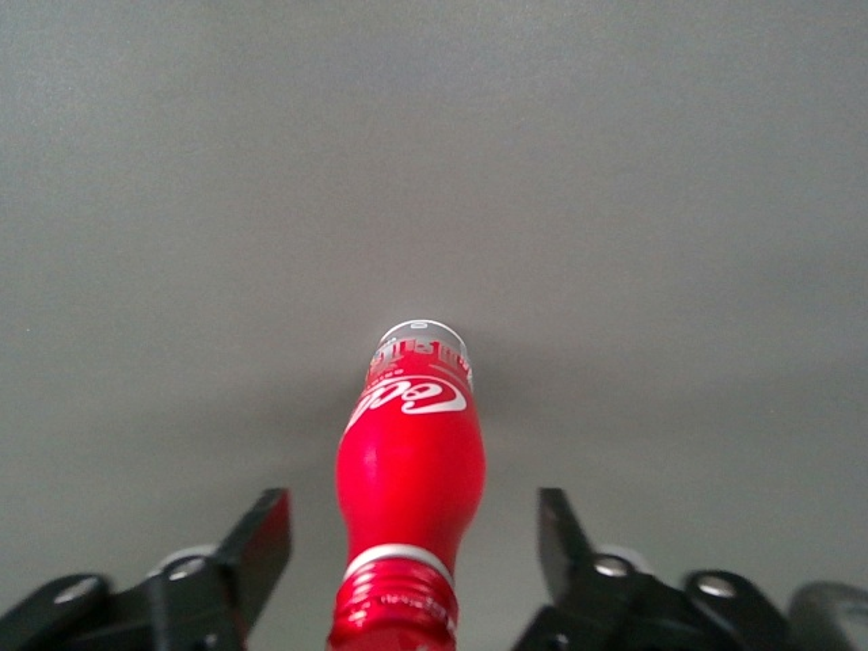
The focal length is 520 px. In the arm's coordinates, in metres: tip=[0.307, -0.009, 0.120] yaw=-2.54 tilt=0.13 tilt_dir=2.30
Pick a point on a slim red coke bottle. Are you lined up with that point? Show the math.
Slim red coke bottle: at (411, 457)
Where the gripper would land: (407, 505)
Gap right in the picture: about 0.002 m
Gap up in the picture: about 0.013 m
Picture right, in the arm's axes = (cos(yaw), sin(yaw)) = (cos(-2.54), sin(-2.54)) = (-0.824, -0.566)
Picture up, in the arm's axes = (-sin(yaw), cos(yaw)) = (0.566, -0.824)
Move = gap right * picture right + gap up * picture up = 0.002 * (-0.824, -0.566) + 0.013 * (0.566, -0.824) = (0.006, -0.012) m
Target = tip + move = (0.307, -0.009) + (0.006, -0.012) = (0.313, -0.021) m
Distance to move = sqrt(0.006^2 + (-0.012)^2) = 0.013 m
Lined up (within 0.02 m)? 0.013 < 0.02, so yes
